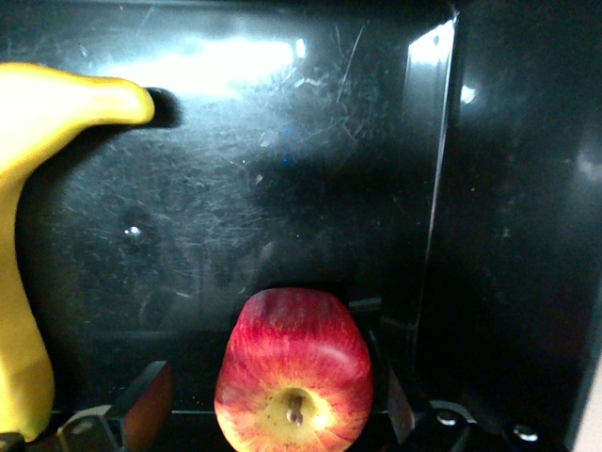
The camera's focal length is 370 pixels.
1. In this wrist-cam shot, is the banana at <49, 104> on the left or the right side of the fingers?
left
2. gap between jaw tips and the apple at <295, 388>?
1.1 in
